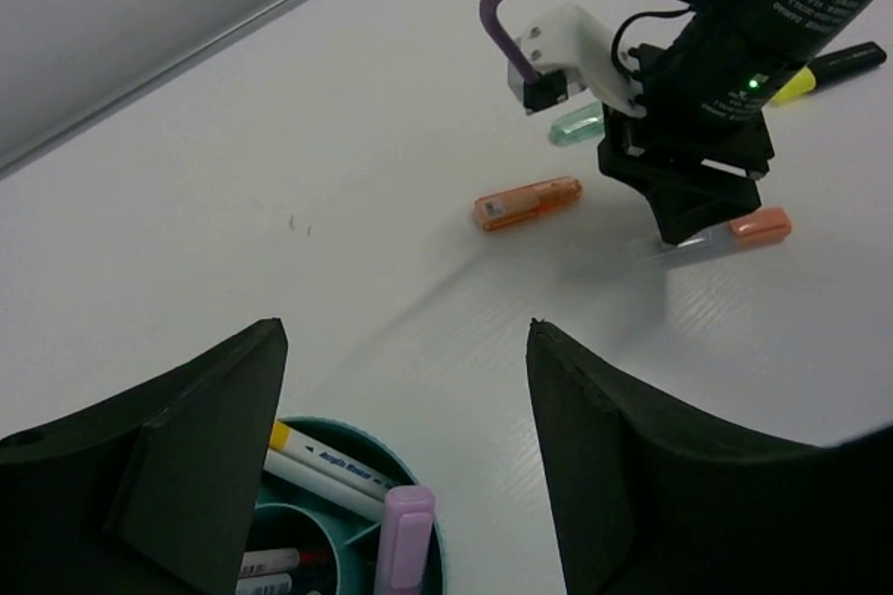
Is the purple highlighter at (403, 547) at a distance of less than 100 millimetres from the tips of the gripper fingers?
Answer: no
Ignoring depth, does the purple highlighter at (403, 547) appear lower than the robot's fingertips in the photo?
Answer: yes
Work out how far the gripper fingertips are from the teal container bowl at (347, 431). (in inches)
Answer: 6 inches
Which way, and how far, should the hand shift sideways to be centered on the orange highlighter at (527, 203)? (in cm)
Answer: right 9 centimetres
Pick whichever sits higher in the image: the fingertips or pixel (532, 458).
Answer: the fingertips
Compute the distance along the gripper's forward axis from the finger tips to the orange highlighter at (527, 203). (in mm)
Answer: 236 millimetres
